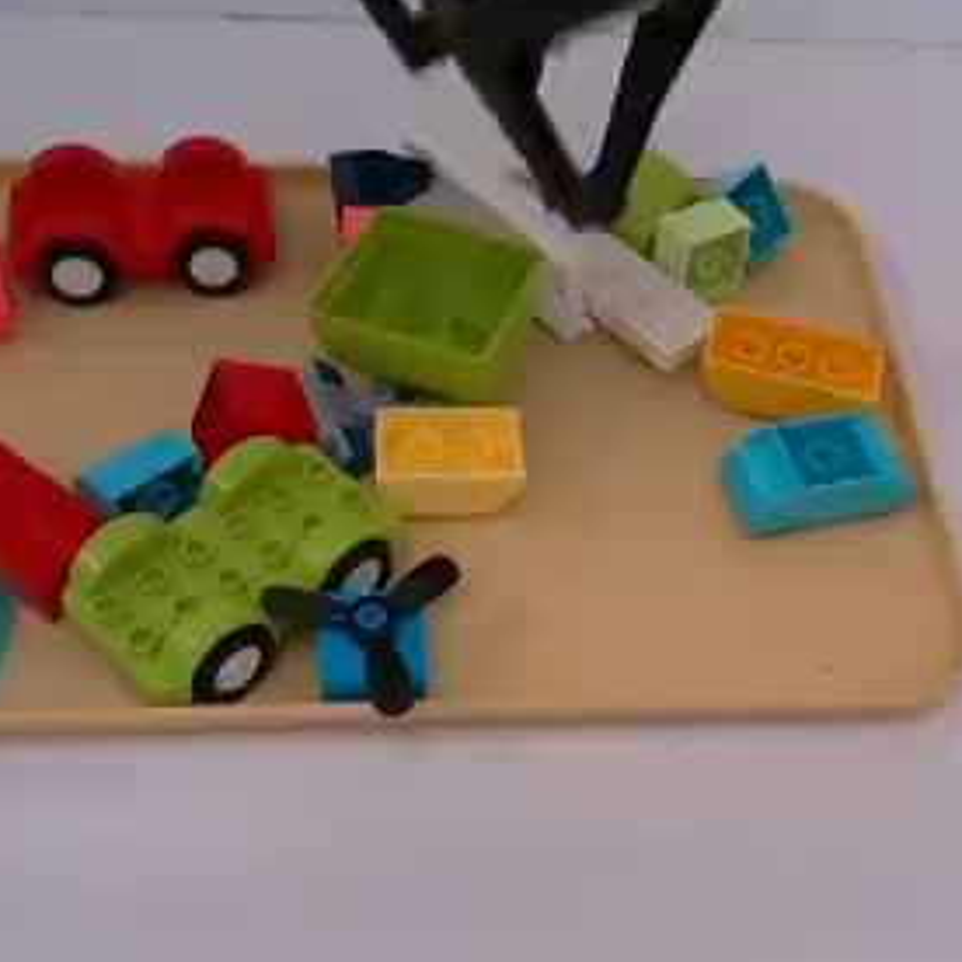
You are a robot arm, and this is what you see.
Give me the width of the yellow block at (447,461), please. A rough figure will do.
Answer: 2 inches
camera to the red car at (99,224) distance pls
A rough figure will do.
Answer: 19 inches
